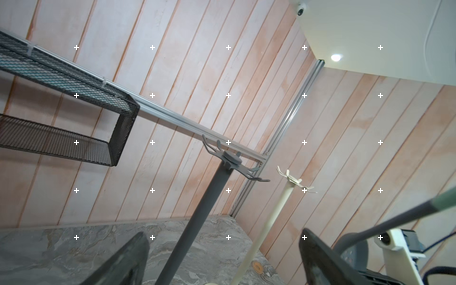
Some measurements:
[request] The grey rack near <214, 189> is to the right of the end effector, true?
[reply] no
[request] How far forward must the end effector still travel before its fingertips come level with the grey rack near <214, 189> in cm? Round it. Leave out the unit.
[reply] 9
